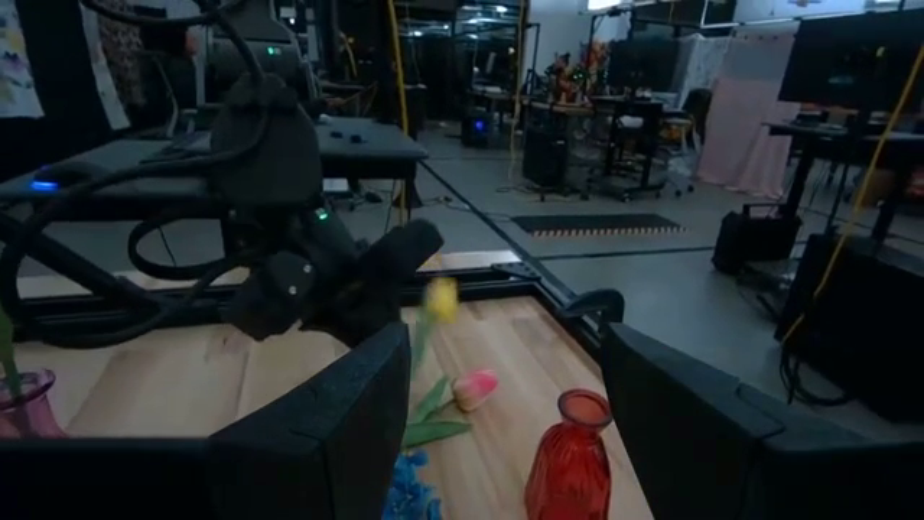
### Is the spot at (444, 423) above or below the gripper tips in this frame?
In the frame, the spot at (444, 423) is below the gripper tips.

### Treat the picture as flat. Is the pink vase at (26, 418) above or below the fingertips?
The pink vase at (26, 418) appears below the fingertips in the picture.

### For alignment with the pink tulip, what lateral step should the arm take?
Approximately 0.005 m to the left.

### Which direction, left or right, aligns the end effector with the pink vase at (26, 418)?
It's left for the pink vase at (26, 418).

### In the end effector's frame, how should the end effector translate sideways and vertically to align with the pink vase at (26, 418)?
Move the gripper 0.230 m to the left and 0.099 m down.

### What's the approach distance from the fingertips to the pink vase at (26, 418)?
Around 0.094 m to go.

